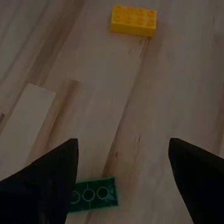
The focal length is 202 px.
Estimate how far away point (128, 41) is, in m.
0.296
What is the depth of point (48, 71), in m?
0.276
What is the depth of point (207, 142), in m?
0.269
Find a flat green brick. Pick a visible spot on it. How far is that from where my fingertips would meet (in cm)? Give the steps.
Where the fingertips would meet: pixel (126, 149), depth ≈ 11.0 cm
Flat green brick: pixel (92, 193), depth ≈ 22.2 cm
Ahead = object depth − fingertip depth = 22.2 − 11.0 = 11.2 cm
Right of the fingertips ≈ -2.6 cm
Down from the fingertips ≈ 6.8 cm
Distance = √(ahead² + right² + down²) = √(11.2² + (-2.6)² + 6.8²) = 13.4 cm
